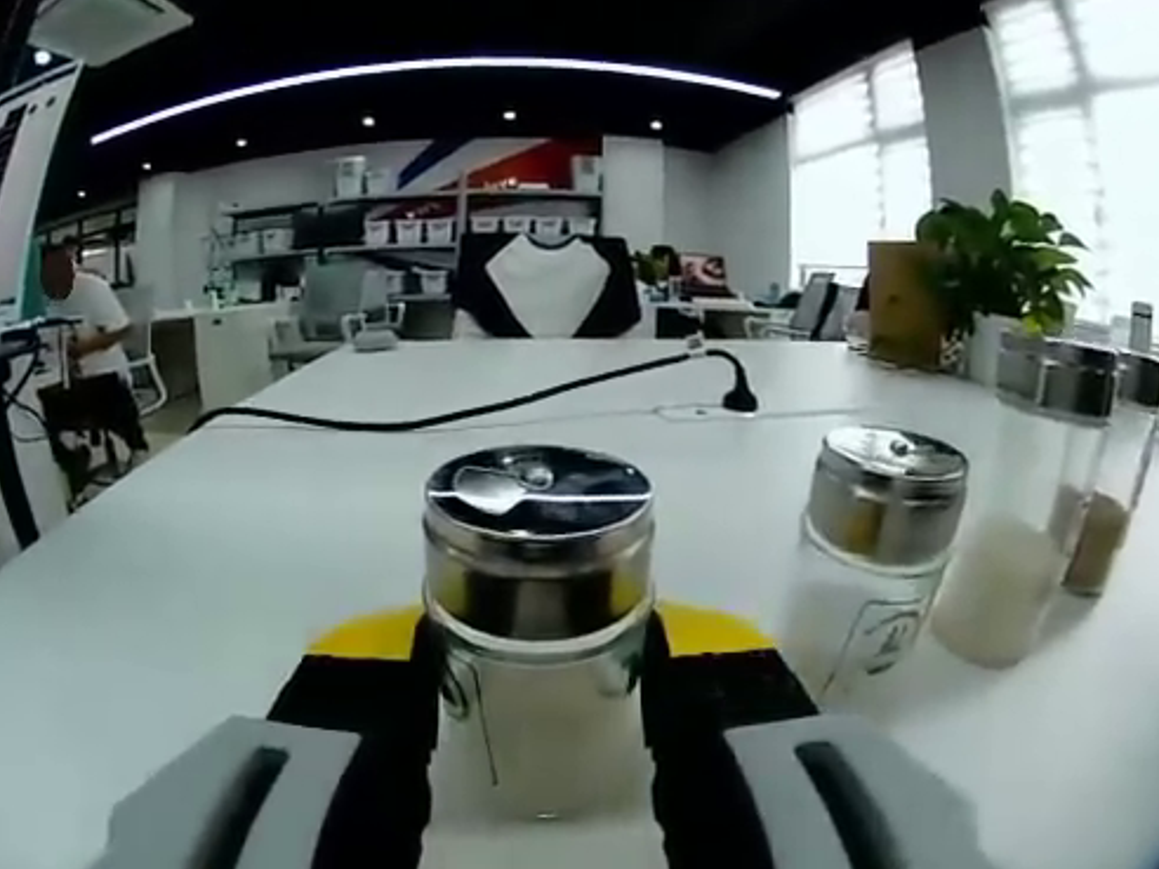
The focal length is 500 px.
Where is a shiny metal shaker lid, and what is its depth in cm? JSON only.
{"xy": [540, 528], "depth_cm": 7.6}
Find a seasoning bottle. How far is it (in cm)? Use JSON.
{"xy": [882, 516], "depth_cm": 9.0}
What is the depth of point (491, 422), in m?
0.429
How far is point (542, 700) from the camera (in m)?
0.081
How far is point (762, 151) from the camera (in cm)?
403.7
